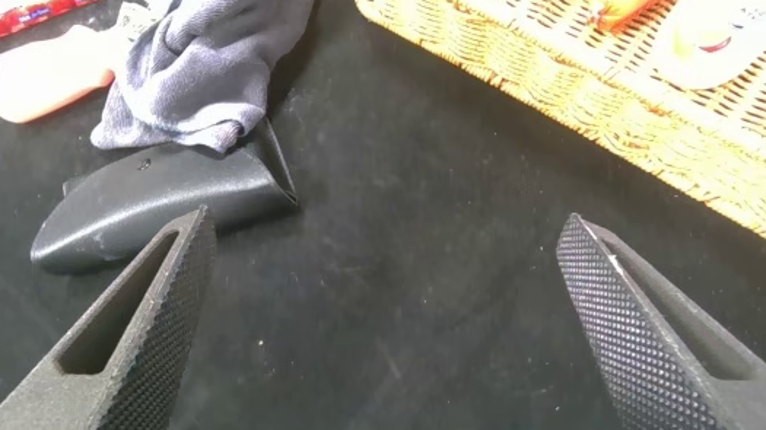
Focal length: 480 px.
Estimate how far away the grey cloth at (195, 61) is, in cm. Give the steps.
True span ~ 8.8 cm
Endpoints: (140, 38), (265, 90)
Span in the image = sqrt((265 - 140)**2 + (90 - 38)**2) = 135 px
Depth = focal length * true span / span in the image = 480 * 8.8 / 135 = 31.3 cm
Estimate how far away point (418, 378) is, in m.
0.28
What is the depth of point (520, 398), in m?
0.27
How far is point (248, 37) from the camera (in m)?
0.31
